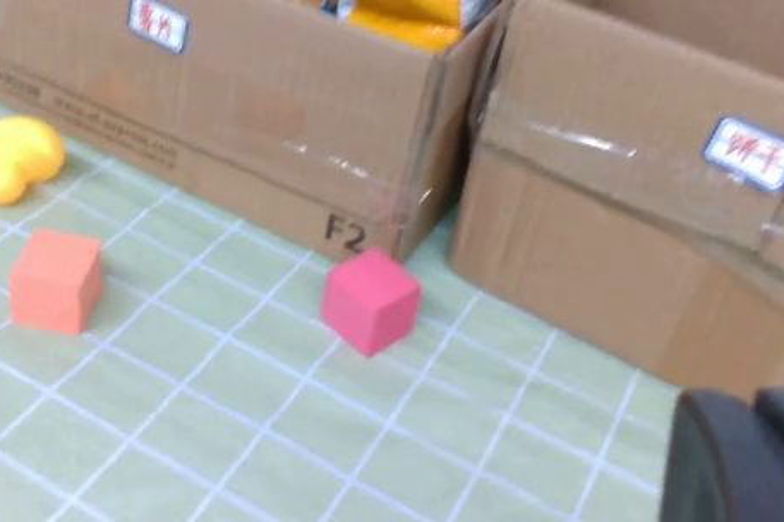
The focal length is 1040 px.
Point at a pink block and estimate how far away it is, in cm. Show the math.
Pixel: (371, 297)
Opposite edges: (335, 266), (404, 335)
Span in pixels = sqrt((404 - 335)^2 + (335 - 266)^2) = 98 px
Real span: about 5.2 cm
Depth = focal length * real span / span in pixels = 1040 * 5.2 / 98 = 55.2 cm
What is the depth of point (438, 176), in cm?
55.9
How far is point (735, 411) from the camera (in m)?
0.11
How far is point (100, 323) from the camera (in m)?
0.52
